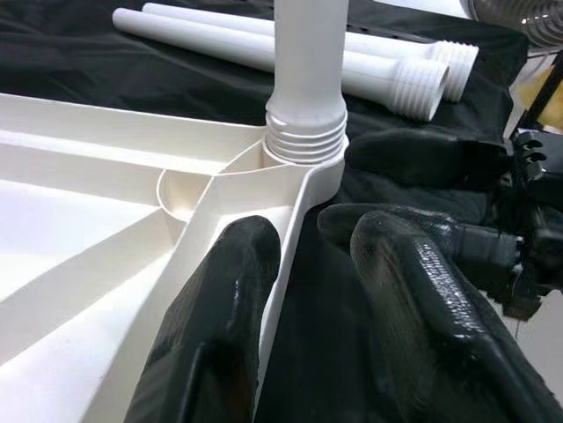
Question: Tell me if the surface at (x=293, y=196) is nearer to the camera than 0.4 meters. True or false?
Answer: true

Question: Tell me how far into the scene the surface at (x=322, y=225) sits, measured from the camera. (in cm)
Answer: Around 16.3 centimeters.

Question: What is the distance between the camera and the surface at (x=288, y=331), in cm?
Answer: Roughly 16.9 centimeters from the viewpoint.

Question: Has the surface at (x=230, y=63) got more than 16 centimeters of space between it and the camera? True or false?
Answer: true

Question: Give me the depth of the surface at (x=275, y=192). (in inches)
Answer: The surface at (x=275, y=192) sits about 8.2 inches away.

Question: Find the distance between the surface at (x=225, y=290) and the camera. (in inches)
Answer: 2.6 inches or so.

